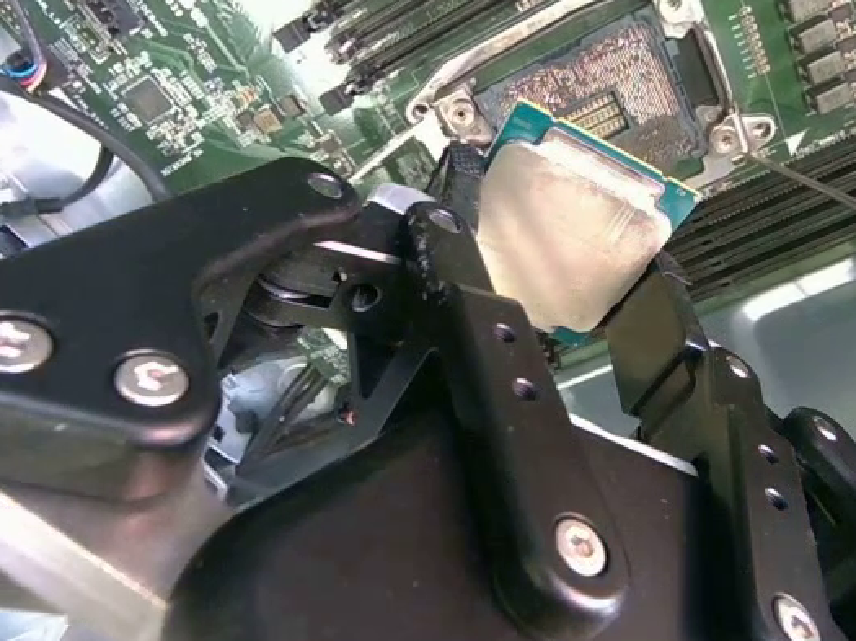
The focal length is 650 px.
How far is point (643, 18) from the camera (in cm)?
18.6
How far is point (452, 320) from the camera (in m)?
0.09
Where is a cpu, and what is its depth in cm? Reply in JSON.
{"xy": [566, 232], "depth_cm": 14.1}
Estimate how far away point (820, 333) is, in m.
0.22
